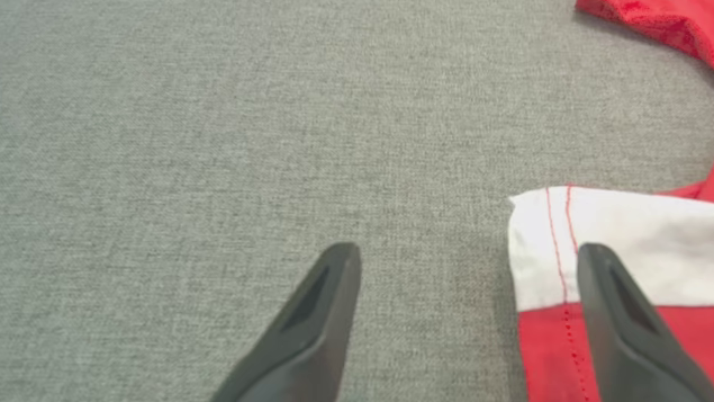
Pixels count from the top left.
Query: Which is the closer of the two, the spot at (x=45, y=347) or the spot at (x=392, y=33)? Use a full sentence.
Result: Of the spot at (x=45, y=347) and the spot at (x=392, y=33), nearest the camera position is the spot at (x=45, y=347).
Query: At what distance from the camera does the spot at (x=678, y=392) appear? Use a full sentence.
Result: The photo places the spot at (x=678, y=392) at a depth of 68 mm.
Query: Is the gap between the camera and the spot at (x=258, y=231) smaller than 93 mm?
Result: no
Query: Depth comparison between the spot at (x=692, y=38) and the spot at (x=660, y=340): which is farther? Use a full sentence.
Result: Of the two, the spot at (x=692, y=38) and the spot at (x=660, y=340), the farther is the spot at (x=692, y=38).
